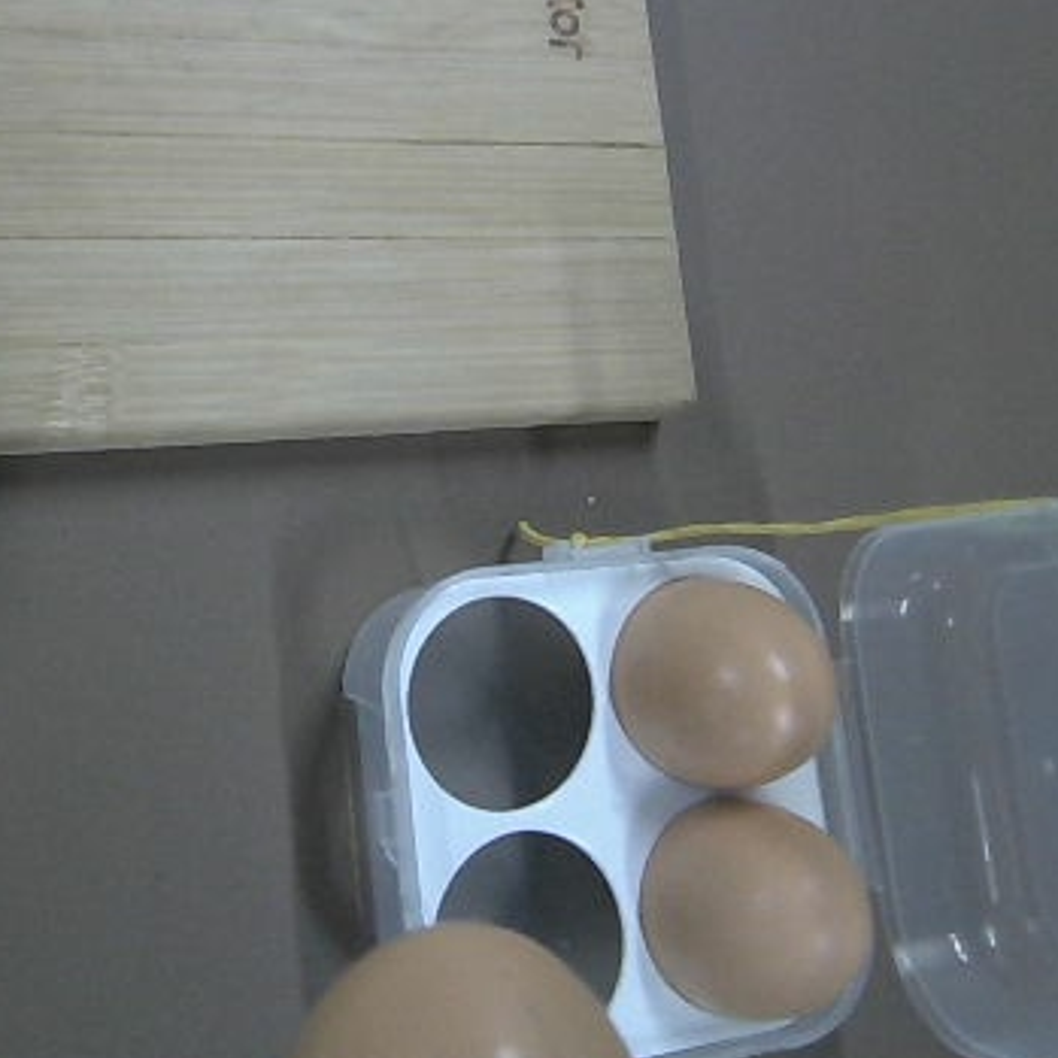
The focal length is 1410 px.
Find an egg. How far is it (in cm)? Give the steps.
Pixel: (723, 677)
Edge pixels: (613, 683), (835, 683)
Span in the image = 835 - 613 = 222 px
Real span ≈ 4.3 cm
Distance = focal length × real span / span in the image = 1410 × 4.3 / 222 = 27.3 cm
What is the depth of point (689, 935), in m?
0.279
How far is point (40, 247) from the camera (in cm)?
28.9
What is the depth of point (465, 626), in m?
0.298
